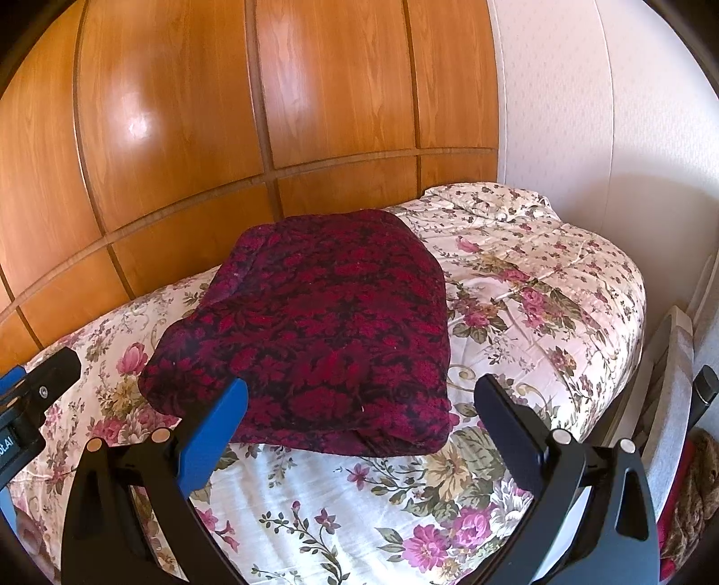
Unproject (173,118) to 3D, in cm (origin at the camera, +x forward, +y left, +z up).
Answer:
(37.6, 37.8, 36.9)

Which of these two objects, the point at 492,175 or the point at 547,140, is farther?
the point at 492,175

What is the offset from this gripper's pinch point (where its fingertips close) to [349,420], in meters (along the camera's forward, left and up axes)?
(0.006, 0.006, -0.026)

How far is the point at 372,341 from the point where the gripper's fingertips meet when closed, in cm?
3.5

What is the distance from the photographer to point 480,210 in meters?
0.571

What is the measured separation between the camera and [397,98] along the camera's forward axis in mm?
585

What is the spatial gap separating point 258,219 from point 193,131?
0.832 feet

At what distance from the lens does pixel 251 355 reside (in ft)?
0.506

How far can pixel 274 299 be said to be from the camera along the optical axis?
0.639 ft

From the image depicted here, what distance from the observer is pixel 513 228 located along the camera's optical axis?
1.725ft

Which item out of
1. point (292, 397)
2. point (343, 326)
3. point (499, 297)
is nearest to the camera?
point (292, 397)

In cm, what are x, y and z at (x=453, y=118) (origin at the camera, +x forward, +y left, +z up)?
(68.5, -28.9, 55.9)

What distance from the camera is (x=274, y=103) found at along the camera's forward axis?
467 millimetres

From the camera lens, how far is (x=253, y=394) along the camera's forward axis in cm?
14.1

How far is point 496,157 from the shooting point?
832 mm

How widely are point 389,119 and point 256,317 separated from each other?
65.5 cm

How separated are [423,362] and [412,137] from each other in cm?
70.0

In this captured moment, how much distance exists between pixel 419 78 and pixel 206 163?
1.961 feet

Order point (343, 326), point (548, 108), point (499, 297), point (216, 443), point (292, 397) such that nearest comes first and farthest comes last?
point (216, 443) < point (292, 397) < point (343, 326) < point (499, 297) < point (548, 108)

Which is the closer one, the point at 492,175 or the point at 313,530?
the point at 313,530

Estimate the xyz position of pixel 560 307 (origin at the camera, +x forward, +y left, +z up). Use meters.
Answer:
(0.307, -0.274, -0.009)

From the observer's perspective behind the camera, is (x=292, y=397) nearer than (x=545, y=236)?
Yes

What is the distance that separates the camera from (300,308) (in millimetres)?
184

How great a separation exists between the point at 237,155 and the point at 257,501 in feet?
1.931

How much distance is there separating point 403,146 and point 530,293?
527 millimetres

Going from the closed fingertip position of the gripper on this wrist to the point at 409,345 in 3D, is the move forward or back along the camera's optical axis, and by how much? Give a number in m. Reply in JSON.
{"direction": "forward", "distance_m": 0.034}

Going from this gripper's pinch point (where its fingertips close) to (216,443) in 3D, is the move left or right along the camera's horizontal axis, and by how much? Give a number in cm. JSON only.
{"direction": "left", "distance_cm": 5.0}
